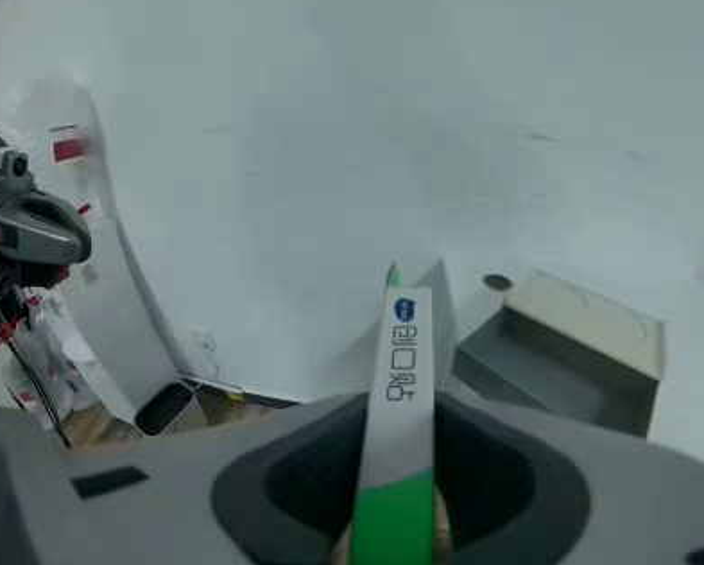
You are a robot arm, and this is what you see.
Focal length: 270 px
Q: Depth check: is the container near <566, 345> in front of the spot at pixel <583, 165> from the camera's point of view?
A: Yes
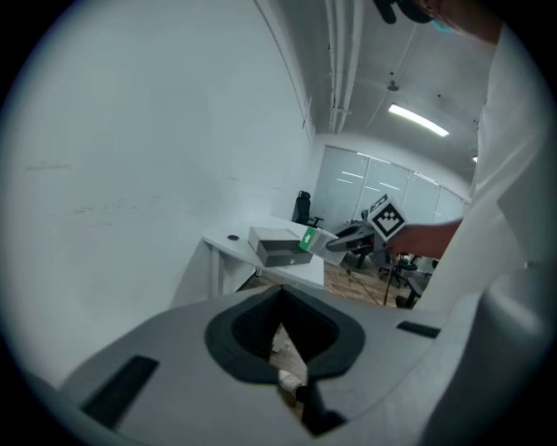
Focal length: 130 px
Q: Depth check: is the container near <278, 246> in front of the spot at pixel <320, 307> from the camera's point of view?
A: No
